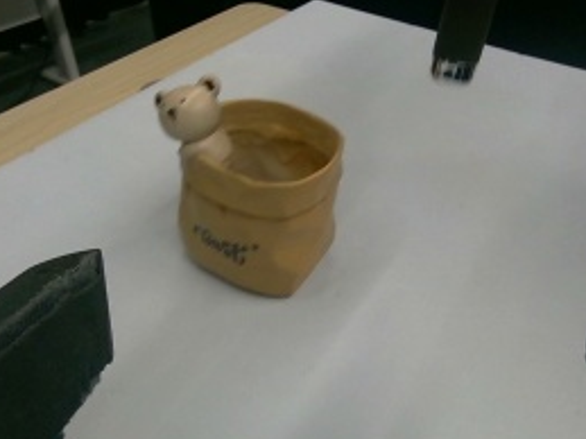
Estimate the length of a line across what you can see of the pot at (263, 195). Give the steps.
Real span ≈ 9.4 cm
Edges: (208, 269), (268, 101)
Span in pixels = √((268 − 208)² + (269 − 101)²) = 178 px
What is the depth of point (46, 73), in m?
1.828
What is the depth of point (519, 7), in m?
0.685
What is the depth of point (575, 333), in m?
0.259
